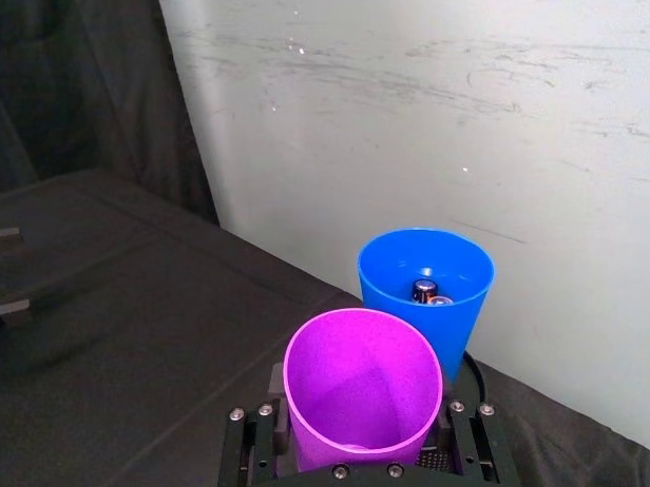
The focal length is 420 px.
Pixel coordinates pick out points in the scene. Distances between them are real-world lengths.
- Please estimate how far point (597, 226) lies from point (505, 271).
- The distance is about 15.2 centimetres.
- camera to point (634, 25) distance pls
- It's roughly 42.3 centimetres from the lens.
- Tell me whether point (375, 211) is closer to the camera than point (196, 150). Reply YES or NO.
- YES.
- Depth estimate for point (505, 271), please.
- Estimated at 64.9 centimetres.
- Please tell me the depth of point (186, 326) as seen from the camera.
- Roughly 41.8 centimetres from the viewpoint.
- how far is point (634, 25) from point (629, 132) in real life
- approx 11.0 centimetres
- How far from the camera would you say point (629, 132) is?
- Point (629, 132) sits about 46.5 centimetres away.
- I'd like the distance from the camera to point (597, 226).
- Point (597, 226) sits about 53.1 centimetres away.
